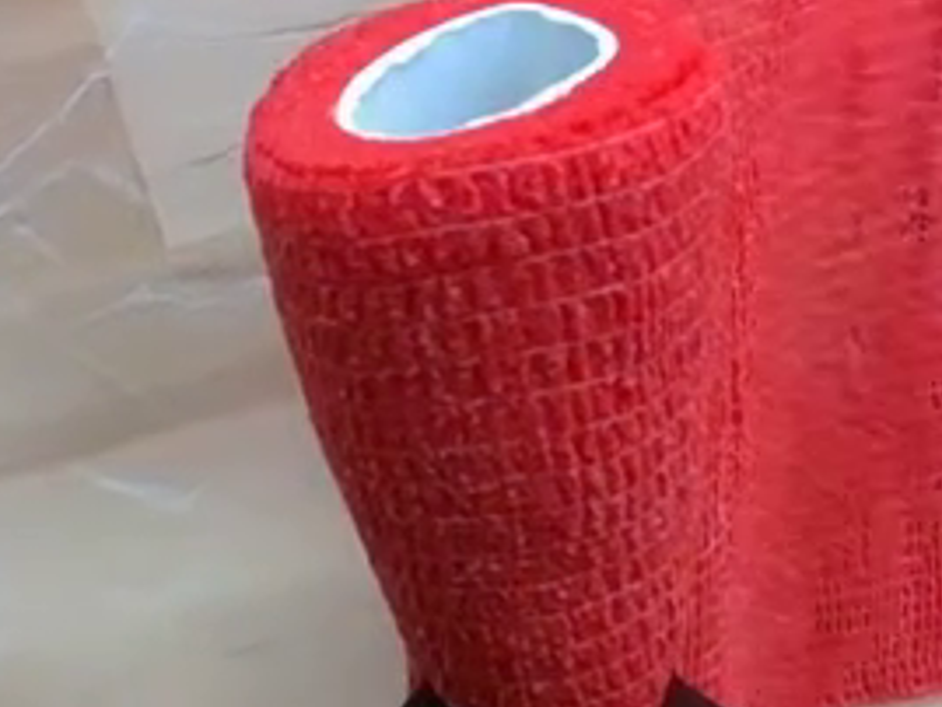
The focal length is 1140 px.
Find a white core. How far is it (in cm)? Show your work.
Location: (485, 68)
Edges: (336, 107), (610, 32)
Size in pixels = sqrt((610 - 336)^2 + (107 - 32)^2) = 284 px
Actual size: about 2.0 cm
Distance from the camera = focal length * actual size / size in pixels = 1140 * 2.0 / 284 = 8.0 cm
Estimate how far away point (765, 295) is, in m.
0.131
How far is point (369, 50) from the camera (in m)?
0.085
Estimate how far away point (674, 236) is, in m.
0.071
